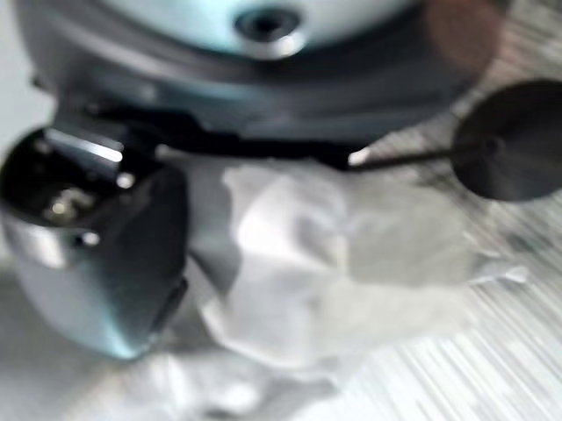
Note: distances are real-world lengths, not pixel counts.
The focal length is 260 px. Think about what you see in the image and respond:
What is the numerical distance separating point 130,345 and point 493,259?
17.3cm

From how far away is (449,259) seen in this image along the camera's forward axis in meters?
0.092

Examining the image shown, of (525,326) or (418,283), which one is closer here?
(418,283)

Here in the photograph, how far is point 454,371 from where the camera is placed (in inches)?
30.66

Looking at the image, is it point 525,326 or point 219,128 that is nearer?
point 219,128

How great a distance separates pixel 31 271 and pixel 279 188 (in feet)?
0.188

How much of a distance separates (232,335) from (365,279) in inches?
1.94

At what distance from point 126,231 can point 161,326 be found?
0.133 feet

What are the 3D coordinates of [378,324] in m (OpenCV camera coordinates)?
(0.034, 0.036, 0.091)

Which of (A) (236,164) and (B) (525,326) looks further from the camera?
(B) (525,326)

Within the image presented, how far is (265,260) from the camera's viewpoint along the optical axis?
0.078m

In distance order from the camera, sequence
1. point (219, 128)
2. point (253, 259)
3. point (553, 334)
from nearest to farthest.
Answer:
point (219, 128) → point (253, 259) → point (553, 334)

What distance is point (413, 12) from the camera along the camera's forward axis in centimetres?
4.0

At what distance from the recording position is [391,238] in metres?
0.085

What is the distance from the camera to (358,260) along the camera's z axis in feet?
0.275

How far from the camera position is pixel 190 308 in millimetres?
97

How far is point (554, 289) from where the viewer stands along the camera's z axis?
56.1 centimetres

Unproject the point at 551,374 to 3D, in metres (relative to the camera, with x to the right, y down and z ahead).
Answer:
(0.603, 0.344, 0.572)

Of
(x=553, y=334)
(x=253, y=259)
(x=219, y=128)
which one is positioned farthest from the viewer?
(x=553, y=334)

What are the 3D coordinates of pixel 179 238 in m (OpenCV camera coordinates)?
(-0.027, 0.005, 0.071)

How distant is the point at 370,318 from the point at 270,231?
0.048 m

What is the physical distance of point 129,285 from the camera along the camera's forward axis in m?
0.063

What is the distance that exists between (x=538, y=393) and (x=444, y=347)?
0.227m
